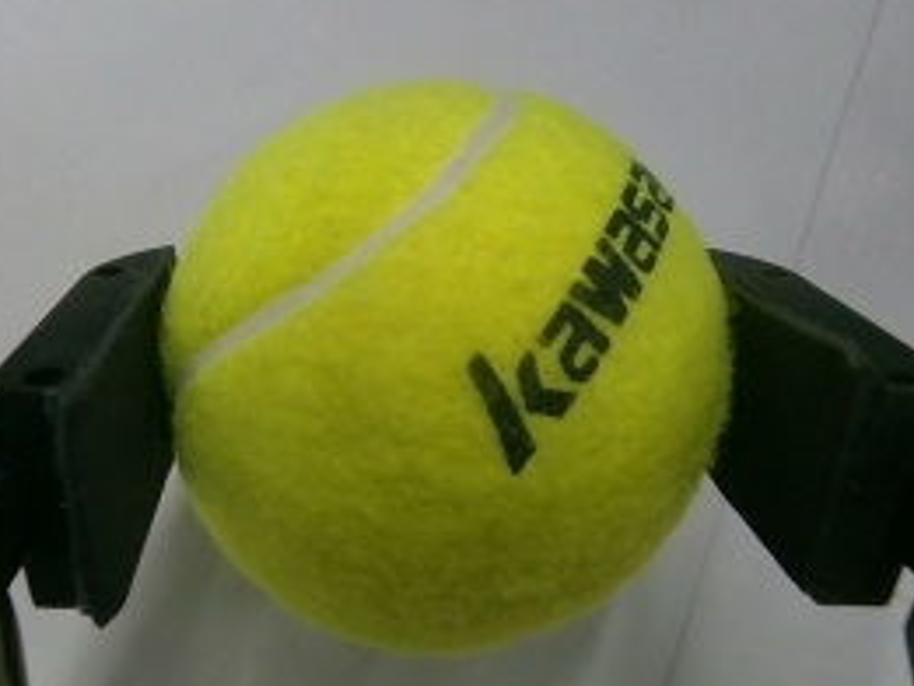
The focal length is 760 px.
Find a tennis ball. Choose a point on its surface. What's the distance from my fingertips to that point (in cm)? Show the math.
Where the fingertips would meet: at (415, 334), depth ≈ 10.8 cm
Tennis ball: at (449, 362), depth ≈ 7.2 cm
Forward = object depth − fingertip depth = 7.2 − 10.8 = -3.6 cm
Right of the fingertips ≈ 0.2 cm
Down from the fingertips ≈ 0.4 cm
Distance = √(forward² + right² + down²) = √((-3.6)² + 0.2² + 0.4²) = 3.6 cm
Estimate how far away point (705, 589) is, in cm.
12.8
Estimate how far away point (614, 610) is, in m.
0.124
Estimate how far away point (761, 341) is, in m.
0.091
